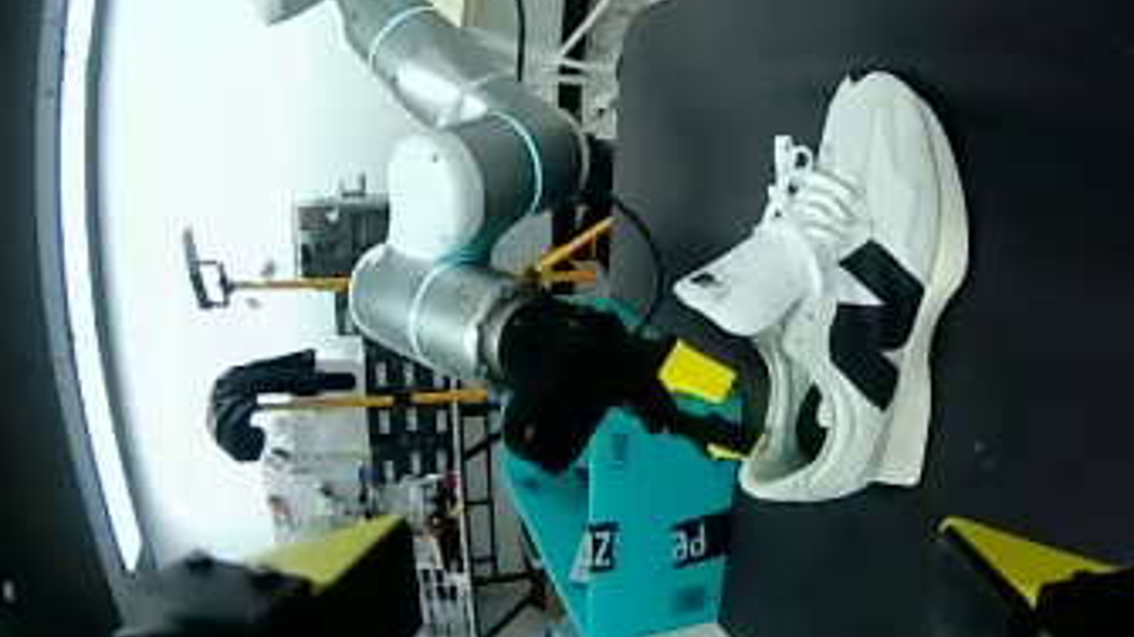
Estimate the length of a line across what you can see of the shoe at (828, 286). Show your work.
Actual size ≈ 22.8 cm
Endpoints: (801, 146), (866, 482)
Apparent size = √((866 − 801)² + (482 − 146)²) = 342 px
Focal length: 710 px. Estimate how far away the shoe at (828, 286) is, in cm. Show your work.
Depth = focal length × actual size ÷ apparent size = 710 × 22.8 ÷ 342 = 47.3 cm
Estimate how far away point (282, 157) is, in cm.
294.3
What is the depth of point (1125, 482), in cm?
31.9
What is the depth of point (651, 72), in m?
0.865
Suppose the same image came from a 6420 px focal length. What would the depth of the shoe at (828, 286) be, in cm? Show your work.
Depth = focal length × actual size ÷ apparent size = 6420 × 22.8 ÷ 342 = 428.0 cm
